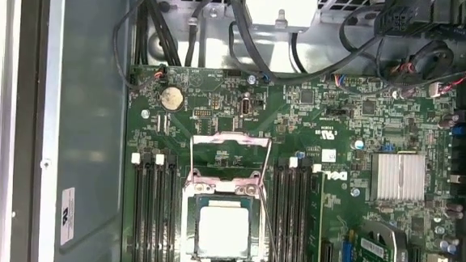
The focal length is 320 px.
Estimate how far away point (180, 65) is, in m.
0.293
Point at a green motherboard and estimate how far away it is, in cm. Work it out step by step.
Position in the image: (314, 144)
Edges: (124, 188), (446, 200)
Apparent size = √((446 - 124)² + (200 - 188)²) = 322 px
Real size ≈ 30.2 cm
Distance from the camera = focal length · real size / apparent size = 320 · 30.2 / 322 = 30.0 cm
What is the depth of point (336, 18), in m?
0.314
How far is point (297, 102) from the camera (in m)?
0.296
